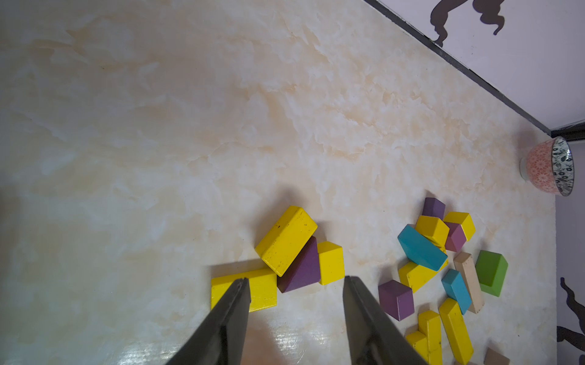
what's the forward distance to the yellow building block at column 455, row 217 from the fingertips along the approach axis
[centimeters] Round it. 20 cm
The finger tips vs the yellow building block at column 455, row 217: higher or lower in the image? lower
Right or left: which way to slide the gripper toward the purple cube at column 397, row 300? right
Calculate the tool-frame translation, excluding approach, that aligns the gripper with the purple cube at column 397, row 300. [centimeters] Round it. 12 cm to the right and 15 cm down
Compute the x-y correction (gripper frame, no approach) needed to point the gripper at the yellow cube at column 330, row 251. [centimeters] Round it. 4 cm to the right and 7 cm down
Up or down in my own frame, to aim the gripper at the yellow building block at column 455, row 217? down
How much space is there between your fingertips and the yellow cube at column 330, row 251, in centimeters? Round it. 12 cm
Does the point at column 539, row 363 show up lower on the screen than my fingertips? yes
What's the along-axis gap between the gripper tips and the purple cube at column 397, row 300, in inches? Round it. 4 in
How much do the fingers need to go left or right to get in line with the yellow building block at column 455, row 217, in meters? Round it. 0.26 m to the right
